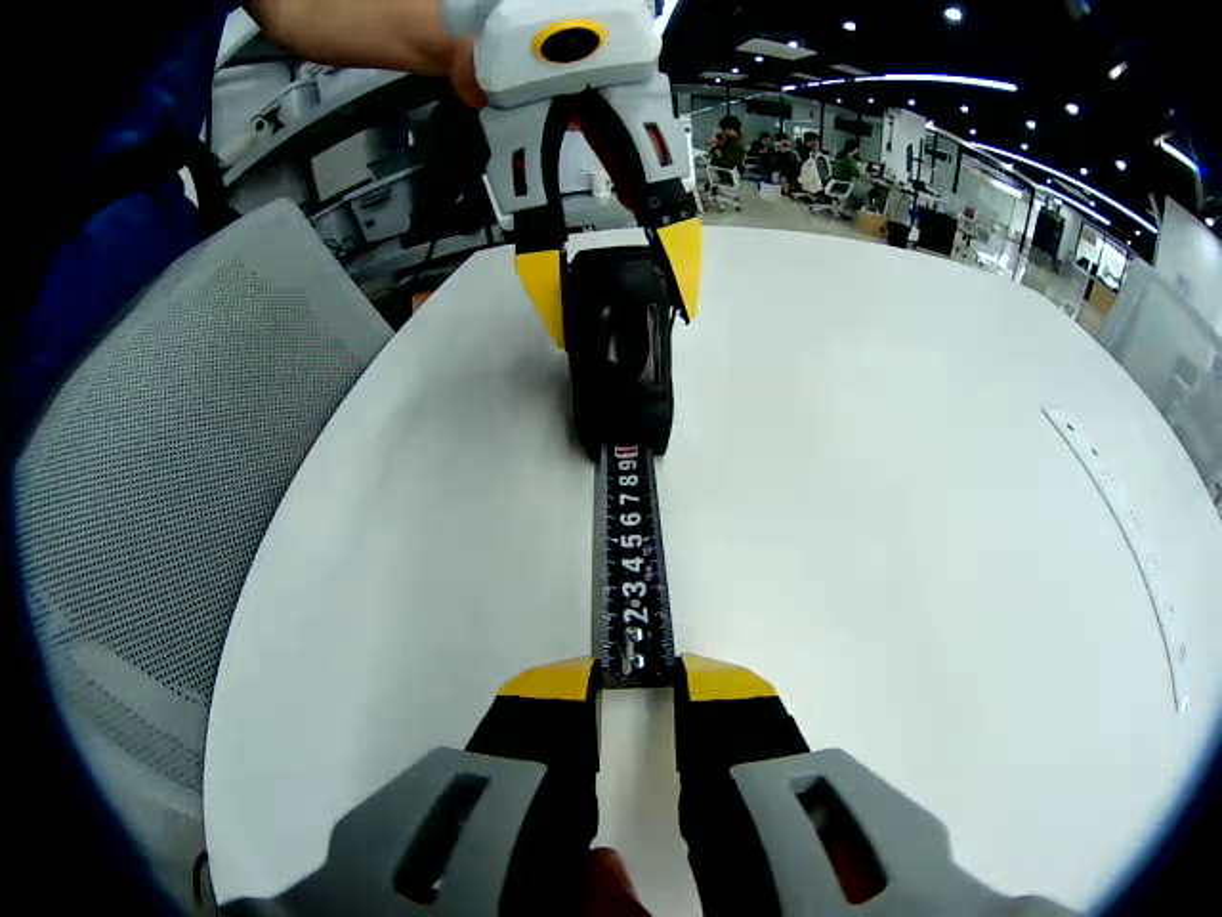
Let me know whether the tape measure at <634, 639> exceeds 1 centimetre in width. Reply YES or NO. YES.
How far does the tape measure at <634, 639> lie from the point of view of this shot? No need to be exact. About 12 centimetres.
